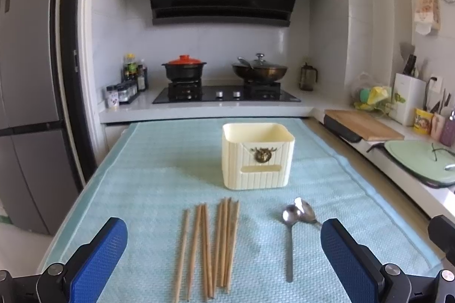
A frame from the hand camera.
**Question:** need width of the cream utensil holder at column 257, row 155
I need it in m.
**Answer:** I'd put it at 0.162 m.

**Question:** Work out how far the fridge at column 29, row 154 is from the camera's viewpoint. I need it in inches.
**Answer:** I'd say 36.4 in.

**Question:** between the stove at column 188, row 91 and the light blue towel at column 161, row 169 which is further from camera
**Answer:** The stove is deeper.

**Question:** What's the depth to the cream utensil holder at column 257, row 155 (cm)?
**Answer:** I'd estimate 50.2 cm.

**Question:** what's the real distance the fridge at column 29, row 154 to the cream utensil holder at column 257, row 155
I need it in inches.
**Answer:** That's roughly 47.4 in.

